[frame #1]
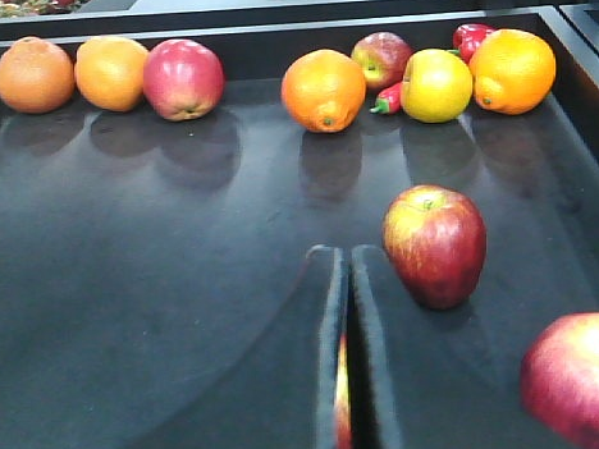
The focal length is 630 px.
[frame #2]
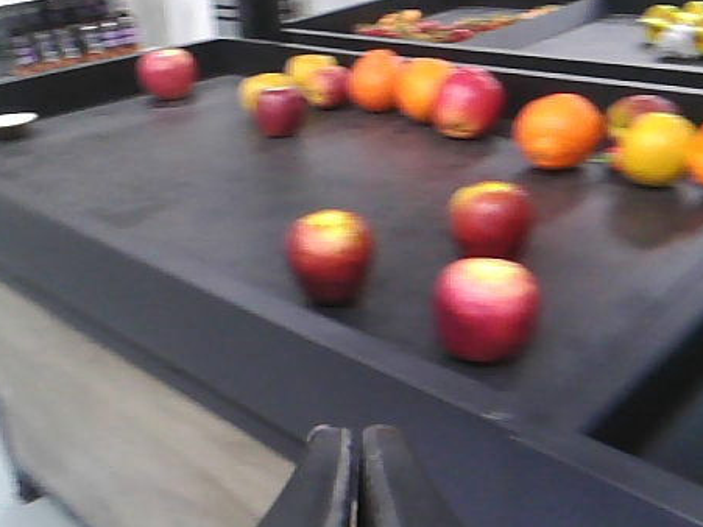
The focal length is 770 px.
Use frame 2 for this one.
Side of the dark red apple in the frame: right.
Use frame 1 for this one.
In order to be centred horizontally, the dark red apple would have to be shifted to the right.
